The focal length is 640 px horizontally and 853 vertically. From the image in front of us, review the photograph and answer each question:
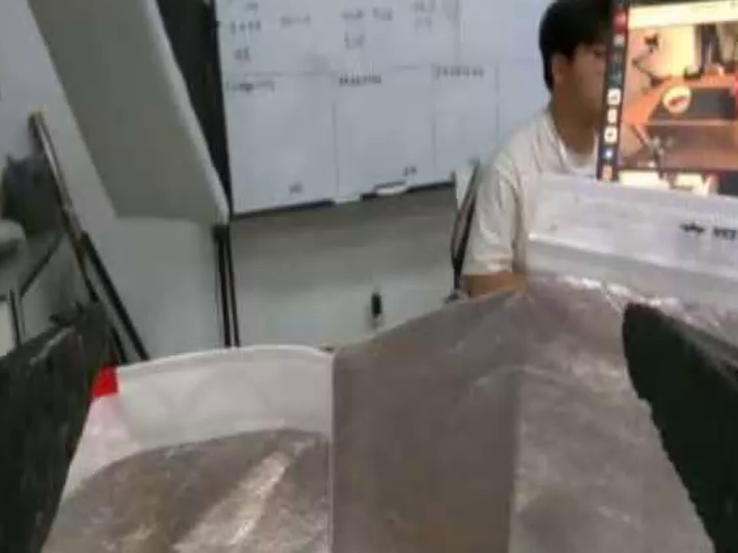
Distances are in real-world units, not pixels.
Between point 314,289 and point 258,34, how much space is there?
0.870 m

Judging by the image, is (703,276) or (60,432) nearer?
(60,432)

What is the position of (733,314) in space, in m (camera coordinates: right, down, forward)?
(0.131, 0.011, 0.238)

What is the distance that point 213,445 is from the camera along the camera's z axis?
282 millimetres

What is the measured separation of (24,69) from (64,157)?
0.287 m

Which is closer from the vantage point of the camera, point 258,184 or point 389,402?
point 389,402

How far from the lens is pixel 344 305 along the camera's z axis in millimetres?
2943

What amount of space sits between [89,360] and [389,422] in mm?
189

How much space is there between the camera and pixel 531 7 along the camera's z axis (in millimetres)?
2801

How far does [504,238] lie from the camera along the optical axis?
180.8cm

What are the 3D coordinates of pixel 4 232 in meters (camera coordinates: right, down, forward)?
(-1.138, -0.105, 1.917)

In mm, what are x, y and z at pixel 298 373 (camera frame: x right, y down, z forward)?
(-31, 33, 283)

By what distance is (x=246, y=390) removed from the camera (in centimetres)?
27.9

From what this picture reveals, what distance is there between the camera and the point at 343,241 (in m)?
2.894

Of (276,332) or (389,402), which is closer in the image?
(389,402)

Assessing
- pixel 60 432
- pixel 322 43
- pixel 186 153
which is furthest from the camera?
pixel 322 43

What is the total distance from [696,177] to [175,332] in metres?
2.165

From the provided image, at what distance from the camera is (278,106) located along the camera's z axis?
257.1cm

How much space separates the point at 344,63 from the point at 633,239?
2.426 metres

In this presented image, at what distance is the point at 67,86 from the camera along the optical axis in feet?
5.351

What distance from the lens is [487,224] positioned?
1.831 m

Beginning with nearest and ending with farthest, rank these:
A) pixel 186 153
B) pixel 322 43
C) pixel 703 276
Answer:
pixel 703 276 → pixel 186 153 → pixel 322 43

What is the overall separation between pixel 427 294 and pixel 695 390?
2.949m
